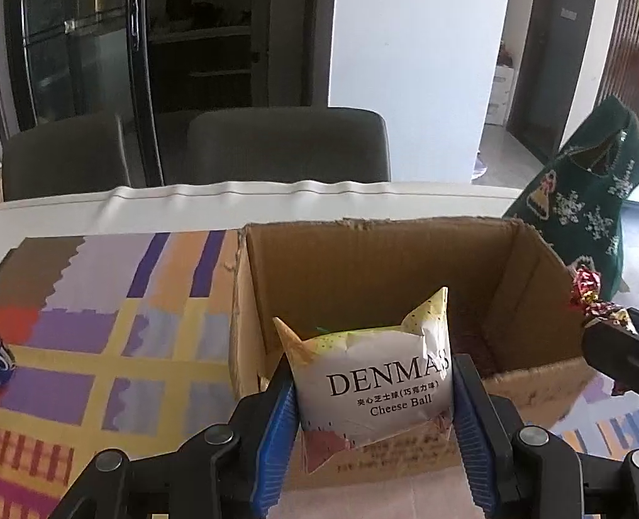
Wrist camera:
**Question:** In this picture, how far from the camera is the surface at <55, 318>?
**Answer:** Around 40.3 cm

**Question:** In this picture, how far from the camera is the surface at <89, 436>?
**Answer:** Around 29.0 cm

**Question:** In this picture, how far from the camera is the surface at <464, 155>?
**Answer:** Around 143.3 cm

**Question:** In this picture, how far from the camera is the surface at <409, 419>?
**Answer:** Around 10.0 cm

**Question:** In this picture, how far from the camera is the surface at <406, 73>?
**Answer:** Around 122.8 cm

